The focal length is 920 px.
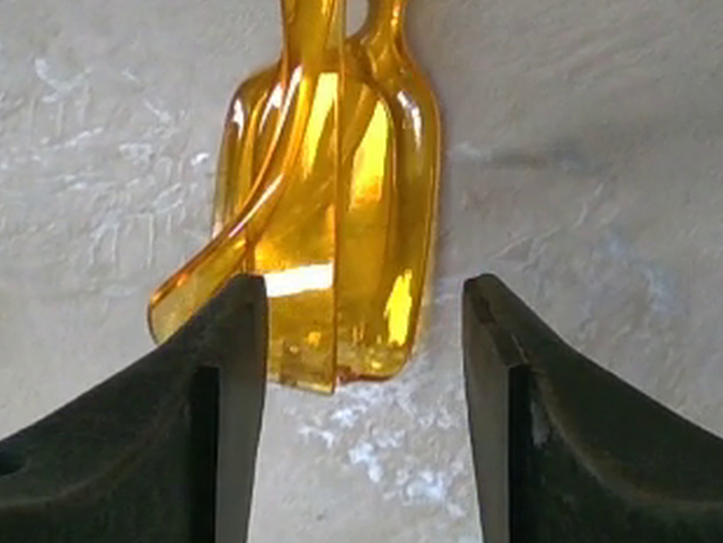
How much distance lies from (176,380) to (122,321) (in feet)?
0.383

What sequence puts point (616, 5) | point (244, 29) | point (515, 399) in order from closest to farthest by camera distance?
point (515, 399), point (616, 5), point (244, 29)

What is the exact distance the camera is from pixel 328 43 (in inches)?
6.65

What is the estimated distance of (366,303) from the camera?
0.182m

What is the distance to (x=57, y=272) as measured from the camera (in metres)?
0.212

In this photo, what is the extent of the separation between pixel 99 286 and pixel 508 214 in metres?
0.095

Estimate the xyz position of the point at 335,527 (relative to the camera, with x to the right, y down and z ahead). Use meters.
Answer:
(-0.006, 0.057, 0.212)

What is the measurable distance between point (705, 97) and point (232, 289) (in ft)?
0.298

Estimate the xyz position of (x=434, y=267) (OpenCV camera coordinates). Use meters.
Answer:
(0.015, -0.001, 0.186)

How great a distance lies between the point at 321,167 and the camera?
0.173 meters

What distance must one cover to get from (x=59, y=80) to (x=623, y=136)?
11.8 centimetres

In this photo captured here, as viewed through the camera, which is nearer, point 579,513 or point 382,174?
point 579,513

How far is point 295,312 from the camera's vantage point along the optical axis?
18.1cm

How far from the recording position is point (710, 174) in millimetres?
166

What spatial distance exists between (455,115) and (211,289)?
58 millimetres

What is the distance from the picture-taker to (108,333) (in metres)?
0.213

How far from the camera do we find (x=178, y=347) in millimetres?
111

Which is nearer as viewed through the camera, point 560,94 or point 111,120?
point 560,94

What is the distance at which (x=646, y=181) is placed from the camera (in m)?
0.170

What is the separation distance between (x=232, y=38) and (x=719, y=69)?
3.67 inches

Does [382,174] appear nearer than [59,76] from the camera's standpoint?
Yes

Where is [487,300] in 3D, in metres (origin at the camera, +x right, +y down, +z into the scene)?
(0.018, 0.004, 0.131)

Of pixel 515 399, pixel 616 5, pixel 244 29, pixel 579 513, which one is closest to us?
pixel 579 513
